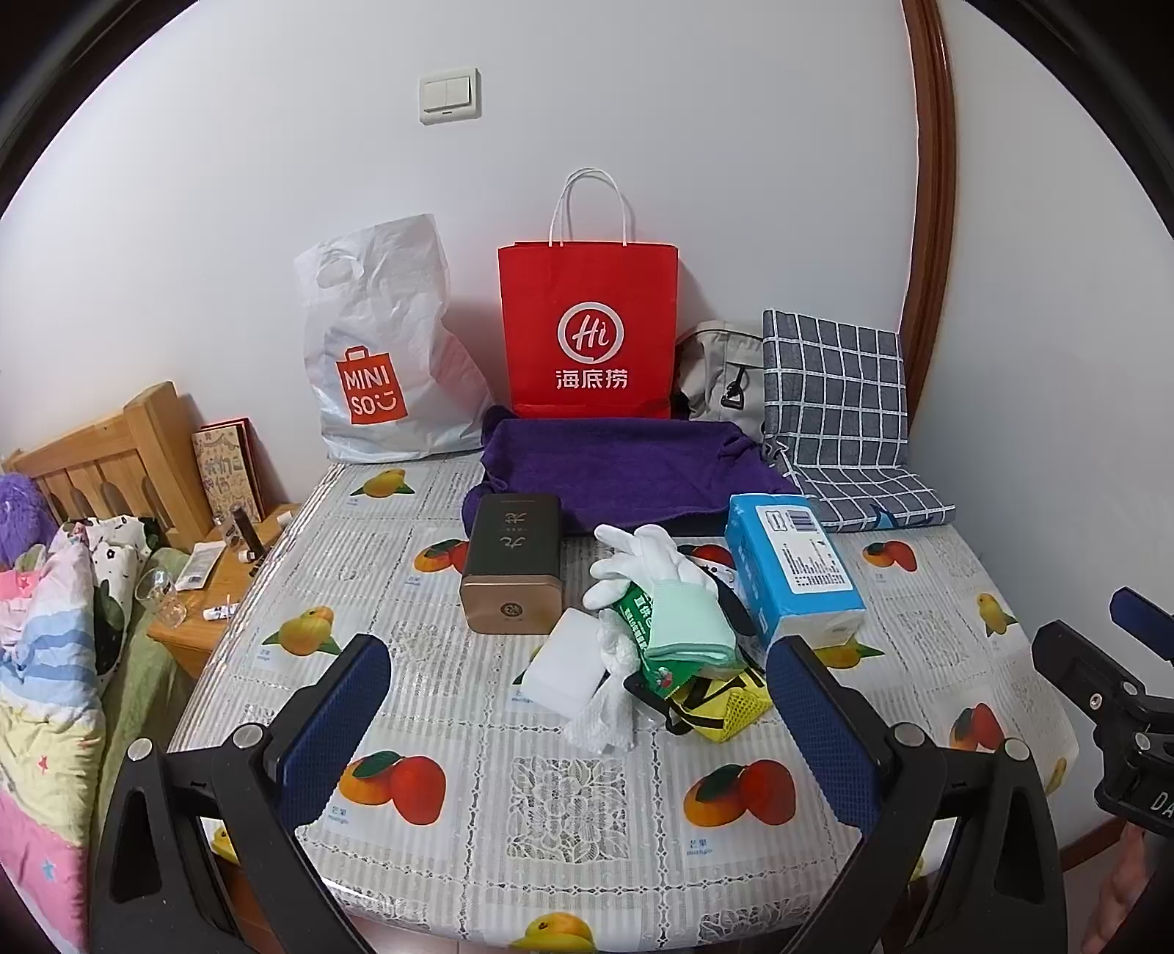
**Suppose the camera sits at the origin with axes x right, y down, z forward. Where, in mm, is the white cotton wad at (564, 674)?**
[-10, 115, 302]

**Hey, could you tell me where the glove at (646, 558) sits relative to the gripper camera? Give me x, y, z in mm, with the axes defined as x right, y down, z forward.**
[50, 36, 336]

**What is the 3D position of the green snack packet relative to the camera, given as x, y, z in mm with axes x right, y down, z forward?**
[60, 116, 293]

